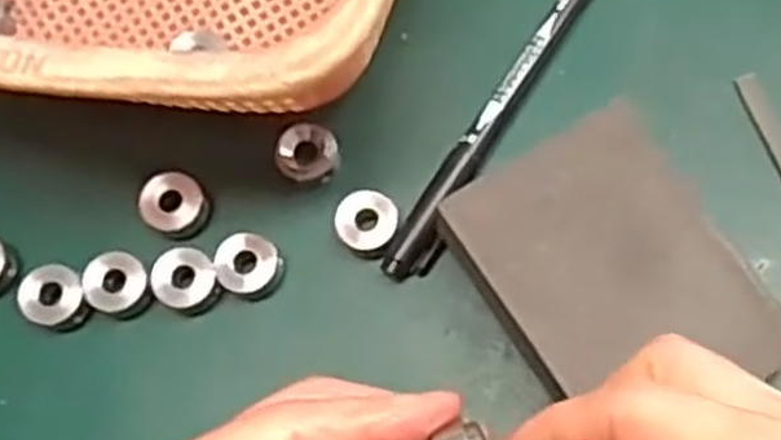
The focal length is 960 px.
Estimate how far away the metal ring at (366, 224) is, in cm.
31.0
